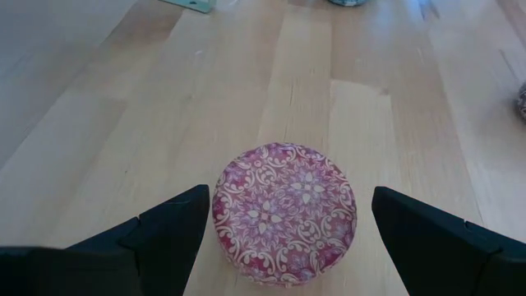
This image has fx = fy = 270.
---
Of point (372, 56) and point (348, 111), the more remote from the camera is point (372, 56).
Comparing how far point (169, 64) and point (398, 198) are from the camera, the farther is point (169, 64).
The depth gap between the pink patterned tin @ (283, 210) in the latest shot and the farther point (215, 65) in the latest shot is 10.2 cm.
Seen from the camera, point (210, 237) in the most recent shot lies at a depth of 14.1 cm.
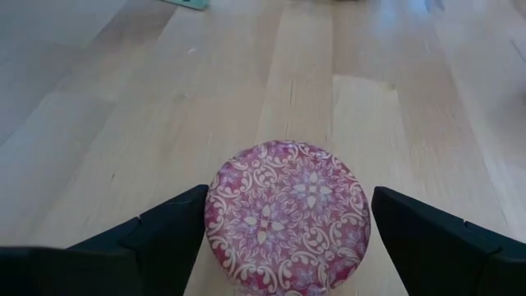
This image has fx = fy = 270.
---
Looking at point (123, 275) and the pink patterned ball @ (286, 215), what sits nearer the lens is point (123, 275).
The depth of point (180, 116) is 17.0 cm.
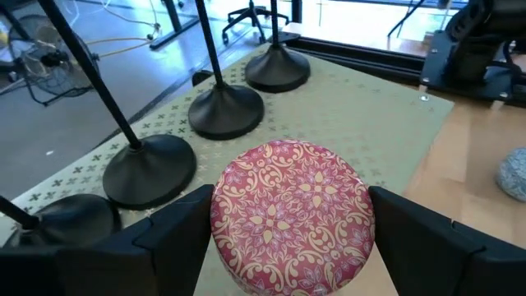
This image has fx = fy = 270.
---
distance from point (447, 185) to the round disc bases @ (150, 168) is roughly 34.4 cm
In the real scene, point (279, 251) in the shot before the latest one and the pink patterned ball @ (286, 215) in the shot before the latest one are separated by 1.2 cm, point to point.
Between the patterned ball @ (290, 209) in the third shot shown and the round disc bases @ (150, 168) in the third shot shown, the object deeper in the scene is the round disc bases.
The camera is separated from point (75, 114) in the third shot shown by 192.2 cm.
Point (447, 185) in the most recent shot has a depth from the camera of 33.2 cm.
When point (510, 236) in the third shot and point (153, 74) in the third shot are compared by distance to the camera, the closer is point (510, 236) in the third shot.
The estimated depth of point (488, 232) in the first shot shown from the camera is 6.7 cm.
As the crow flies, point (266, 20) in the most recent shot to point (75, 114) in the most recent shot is 193.6 cm.
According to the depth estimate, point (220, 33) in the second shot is 22.2 cm from the camera.
